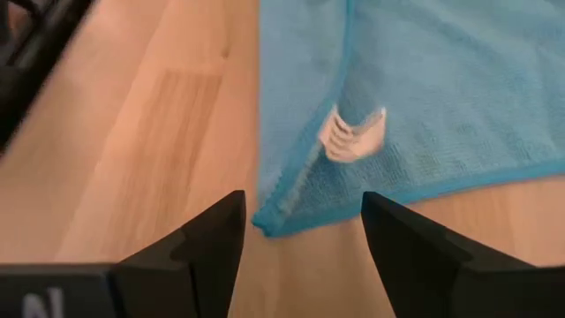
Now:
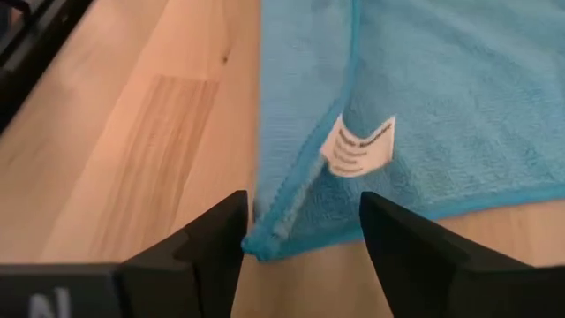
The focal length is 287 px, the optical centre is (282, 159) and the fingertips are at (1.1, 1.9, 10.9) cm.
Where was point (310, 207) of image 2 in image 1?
[309, 189]
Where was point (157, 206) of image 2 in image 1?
[170, 190]
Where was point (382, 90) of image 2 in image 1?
[375, 81]
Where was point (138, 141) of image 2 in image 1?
[148, 132]
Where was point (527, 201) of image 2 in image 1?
[507, 181]
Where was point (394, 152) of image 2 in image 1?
[386, 139]
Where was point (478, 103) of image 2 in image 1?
[463, 92]
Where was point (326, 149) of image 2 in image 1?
[322, 137]
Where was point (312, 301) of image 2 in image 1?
[313, 273]
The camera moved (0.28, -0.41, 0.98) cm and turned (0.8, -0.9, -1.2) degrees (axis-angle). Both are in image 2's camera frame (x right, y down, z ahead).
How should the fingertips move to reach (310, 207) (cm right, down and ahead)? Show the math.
In image 1: (309, 189)
Lens distortion: small
Corrected for the turn = (309, 189) rotated by (-0.8, 0.9, 1.2) degrees = (313, 194)
Parallax in y = 194 - 207 = -13 px
Pixels from centre = 194 - 159 = 35 px
Depth = (focal length * move down - pixels from centre * move ahead) / parallax = (287 * (-0.41) - 35 * 0.98) / (-13) = (-117.67 - 34.3) / (-13) = -151.97 / (-13) = 11.7 cm
Right of the camera = (x - centre x) * depth / focal length = (310 - 282) * 11.7 / 287 = 1.1 cm
Down from the camera = (y - centre y) * depth / focal length = (207 - 159) * 11.7 / 287 = 2.0 cm
Offset = (right, down, depth) - fingertips = (1.1, 2.0, 11.7) - (1.1, 1.9, 10.9) = (0.0, 0.1, 0.8) cm
Would closing now pinch that exact spot? maybe
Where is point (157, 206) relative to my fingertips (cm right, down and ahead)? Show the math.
In image 1: (170, 190)
Lens distortion: small
Corrected for the turn = (170, 190) rotated by (-0.8, 0.9, 1.2) degrees = (174, 192)
Parallax in x = 174 - 157 = 17 px
Pixels from centre = 174 - 282 = -108 px
Depth = (focal length * move right - pixels from centre * move ahead) / parallax = (287 * 0.28 - (-108) * 0.98) / 17 = (80.36 - (-105.84)) / 17 = 186.2 / 17 = 11.0 cm
Right of the camera = (x - centre x) * depth / focal length = (157 - 282) * 11.0 / 287 = -4.8 cm
Down from the camera = (y - centre y) * depth / focal length = (206 - 159) * 11.0 / 287 = 1.8 cm
Offset = (right, down, depth) - fingertips = (-4.8, 1.8, 11.0) - (1.1, 1.9, 10.9) = (-5.9, -0.1, 0.1) cm
Would closing now pinch that exact spot? no
